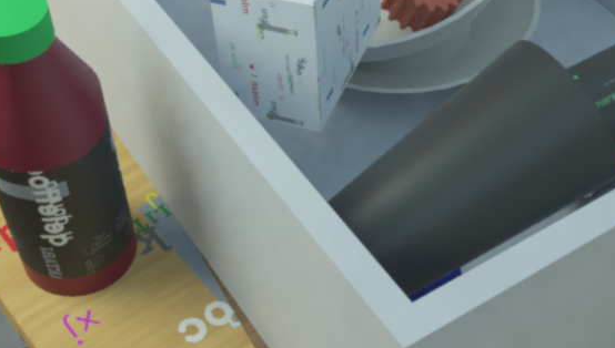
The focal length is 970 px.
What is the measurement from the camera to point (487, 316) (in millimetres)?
312

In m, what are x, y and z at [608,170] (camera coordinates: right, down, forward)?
(0.115, -0.001, 0.369)

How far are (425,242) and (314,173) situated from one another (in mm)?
142

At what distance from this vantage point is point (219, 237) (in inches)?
16.69

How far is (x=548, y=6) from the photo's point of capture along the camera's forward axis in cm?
58.1

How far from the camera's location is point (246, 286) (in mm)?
418

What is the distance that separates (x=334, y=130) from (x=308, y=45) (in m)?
0.11

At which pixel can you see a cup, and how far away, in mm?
(480, 170), 358 mm

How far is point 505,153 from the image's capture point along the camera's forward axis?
1.173 feet

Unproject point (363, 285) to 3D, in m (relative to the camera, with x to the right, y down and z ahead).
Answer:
(0.018, 0.035, 0.307)

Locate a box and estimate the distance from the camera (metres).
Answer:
(294, 24), 0.401 metres

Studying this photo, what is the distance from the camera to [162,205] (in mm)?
487

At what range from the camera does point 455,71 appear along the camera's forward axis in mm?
525

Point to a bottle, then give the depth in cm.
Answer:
[47,145], 37.6 cm

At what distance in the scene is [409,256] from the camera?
14.23 inches
